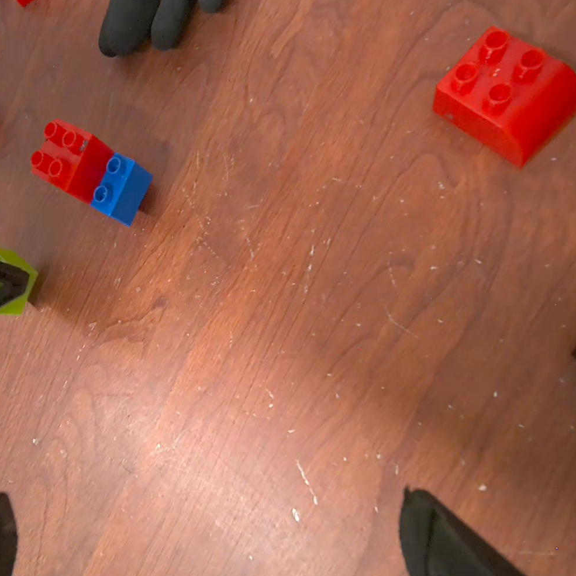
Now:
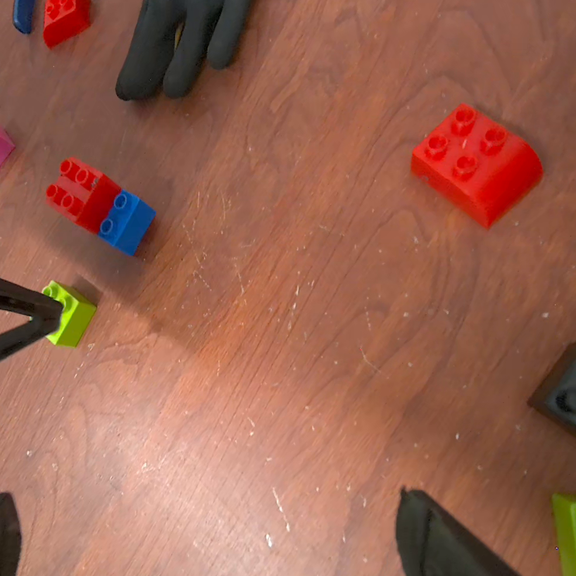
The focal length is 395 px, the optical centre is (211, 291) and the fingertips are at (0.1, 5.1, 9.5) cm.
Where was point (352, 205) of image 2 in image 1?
[368, 153]
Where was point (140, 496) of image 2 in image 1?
[156, 477]
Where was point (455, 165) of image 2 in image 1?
[487, 97]
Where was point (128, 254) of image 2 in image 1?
[125, 223]
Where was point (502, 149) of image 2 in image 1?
[539, 74]
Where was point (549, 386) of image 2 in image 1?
out of view
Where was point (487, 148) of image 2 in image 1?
[522, 75]
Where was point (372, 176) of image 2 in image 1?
[389, 119]
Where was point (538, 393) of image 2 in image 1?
out of view
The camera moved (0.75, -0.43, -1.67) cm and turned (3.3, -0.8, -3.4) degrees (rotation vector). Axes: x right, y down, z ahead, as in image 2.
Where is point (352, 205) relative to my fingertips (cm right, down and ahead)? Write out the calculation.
In image 1: (368, 153)
Lens distortion: small
Corrected for the turn = (368, 153) rotated by (-3.3, 0.8, 3.4) degrees = (379, 187)
Shift in x = 379 - 352 = 27 px
Pixels from centre = 379 - 211 = 168 px
Depth = (focal length · move right - pixels from centre · move ahead) / shift = (395 · 0.75 - 168 · (-1.67)) / 27 = (296.25 - (-280.56)) / 27 = 576.81 / 27 = 21.4 cm
Right of the camera ≈ 7.7 cm
Down from the camera ≈ -4.4 cm
From the fingertips = (right, down, depth) - fingertips = (7.7, -4.4, 21.4) - (0.1, 5.1, 9.5) = (7.6, -9.5, 11.9) cm
Between the fingers? no
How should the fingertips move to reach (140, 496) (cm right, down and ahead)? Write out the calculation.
In image 1: (156, 477)
Lens distortion: small
Corrected for the turn = (156, 477) rotated by (-3.3, 0.8, 3.4) degrees = (148, 502)
Shift in x = 148 - 140 = 8 px, too small to triangulate
Estimated depth ≈ 23.4 cm
Right of the camera ≈ -4.2 cm
Down from the camera ≈ 11.3 cm
From the fingertips = (right, down, depth) - fingertips = (-4.2, 11.3, 23.4) - (0.1, 5.1, 9.5) = (-4.3, 6.2, 13.9) cm
Between the fingers? no
